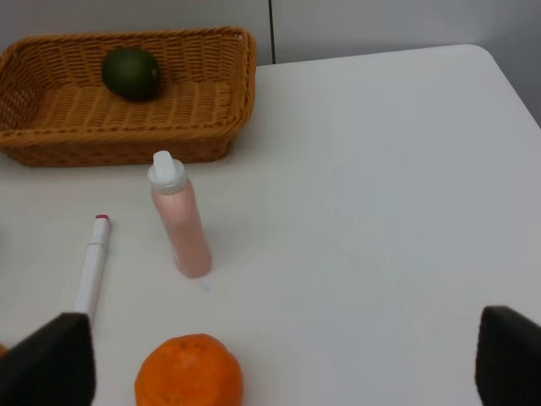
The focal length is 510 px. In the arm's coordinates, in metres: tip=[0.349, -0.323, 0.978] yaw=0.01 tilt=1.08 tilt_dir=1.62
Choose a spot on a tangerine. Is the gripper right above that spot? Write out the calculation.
Tangerine: pixel (188, 370)
Where the gripper would land: below the image
Error right in the image ≈ -0.072 m
Error up in the image ≈ 0.080 m
Image right, in the arm's axes = (cos(yaw), sin(yaw)) = (cos(0.01), sin(0.01)) = (1.000, 0.010)
Image up, in the arm's axes = (-sin(yaw), cos(yaw)) = (-0.010, 1.000)
Move = error right × image right + error up × image up = -0.072 × (1.000, 0.010) + 0.080 × (-0.010, 1.000) = (-0.073, 0.079) m
Target = tip + move = (0.349, -0.323) + (-0.073, 0.079) = (0.276, -0.244) m
Distance to move = √((-0.073)² + 0.079²) = 0.108 m
Lined up (within 0.02 m)? 0.108 ≥ 0.02, so no
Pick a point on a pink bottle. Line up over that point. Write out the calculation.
Pink bottle: pixel (178, 222)
Where the gripper would land: below the image
Error right in the image ≈ -0.083 m
Error up in the image ≈ 0.180 m
Image right, in the arm's axes = (cos(yaw), sin(yaw)) = (cos(0.01), sin(0.01)) = (1.000, 0.010)
Image up, in the arm's axes = (-sin(yaw), cos(yaw)) = (-0.010, 1.000)
Move = error right × image right + error up × image up = -0.083 × (1.000, 0.010) + 0.180 × (-0.010, 1.000) = (-0.085, 0.179) m
Target = tip + move = (0.349, -0.323) + (-0.085, 0.179) = (0.264, -0.144) m
Distance to move = √((-0.085)² + 0.179²) = 0.198 m
Lined up before the move (within 0.02 m)? 0.198 ≥ 0.02, so no
